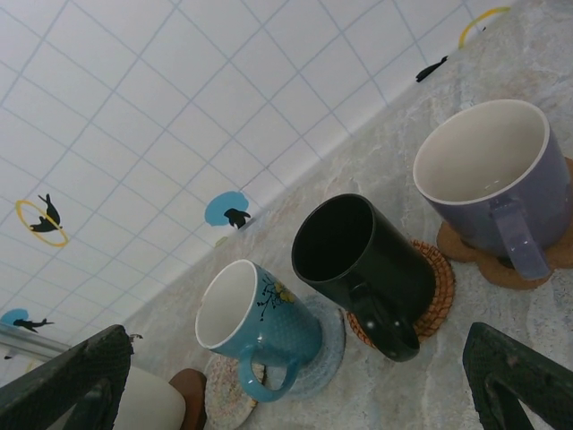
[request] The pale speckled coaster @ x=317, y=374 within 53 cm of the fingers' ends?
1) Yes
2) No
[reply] 1
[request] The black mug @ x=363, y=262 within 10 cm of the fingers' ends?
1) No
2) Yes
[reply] 1
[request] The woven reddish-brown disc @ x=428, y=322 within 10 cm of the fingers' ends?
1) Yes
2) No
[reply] 2
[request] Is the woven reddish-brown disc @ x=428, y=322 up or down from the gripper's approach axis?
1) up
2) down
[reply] 2
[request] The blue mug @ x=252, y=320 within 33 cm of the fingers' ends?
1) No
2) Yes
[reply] 2
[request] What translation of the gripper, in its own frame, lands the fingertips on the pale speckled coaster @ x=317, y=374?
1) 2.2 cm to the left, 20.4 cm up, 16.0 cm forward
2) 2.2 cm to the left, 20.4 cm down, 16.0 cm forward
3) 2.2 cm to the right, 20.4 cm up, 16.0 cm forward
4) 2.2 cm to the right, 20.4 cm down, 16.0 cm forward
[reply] 4
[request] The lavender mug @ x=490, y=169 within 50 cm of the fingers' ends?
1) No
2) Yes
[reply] 2
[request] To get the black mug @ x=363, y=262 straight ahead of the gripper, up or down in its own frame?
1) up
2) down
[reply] 2
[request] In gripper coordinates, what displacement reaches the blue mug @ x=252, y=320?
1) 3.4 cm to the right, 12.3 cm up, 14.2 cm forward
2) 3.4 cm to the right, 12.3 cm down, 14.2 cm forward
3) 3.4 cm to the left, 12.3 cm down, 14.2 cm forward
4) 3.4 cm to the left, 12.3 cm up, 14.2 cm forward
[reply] 3
